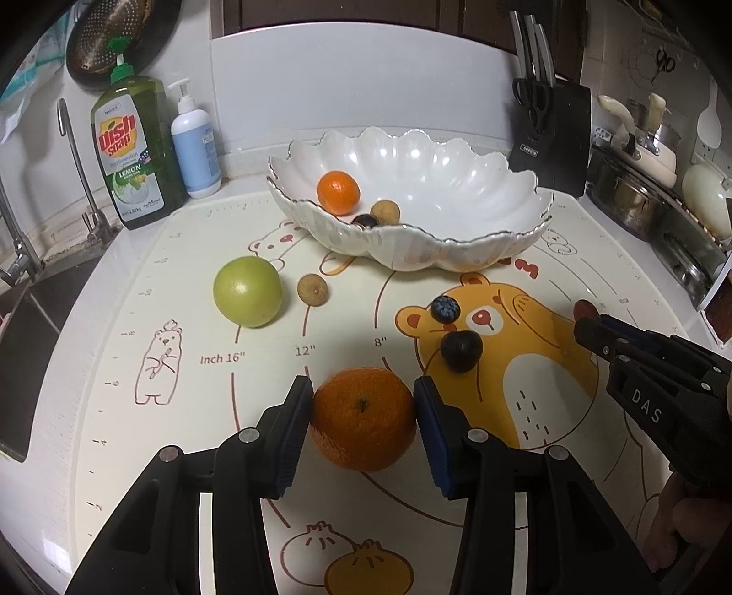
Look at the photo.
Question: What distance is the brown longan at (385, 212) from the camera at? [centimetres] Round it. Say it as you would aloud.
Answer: twenty-five centimetres

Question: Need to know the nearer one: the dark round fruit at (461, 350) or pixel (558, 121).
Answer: the dark round fruit at (461, 350)

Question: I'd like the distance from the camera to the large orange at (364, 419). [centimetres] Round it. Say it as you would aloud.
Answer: ten centimetres

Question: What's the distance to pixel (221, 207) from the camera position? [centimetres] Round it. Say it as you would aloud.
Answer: thirty-two centimetres

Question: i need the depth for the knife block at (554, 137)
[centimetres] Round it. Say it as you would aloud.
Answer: thirty-one centimetres

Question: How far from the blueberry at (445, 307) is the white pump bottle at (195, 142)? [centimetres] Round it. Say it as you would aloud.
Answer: thirty-seven centimetres

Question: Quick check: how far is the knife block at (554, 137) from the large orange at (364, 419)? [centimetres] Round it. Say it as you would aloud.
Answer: forty-nine centimetres

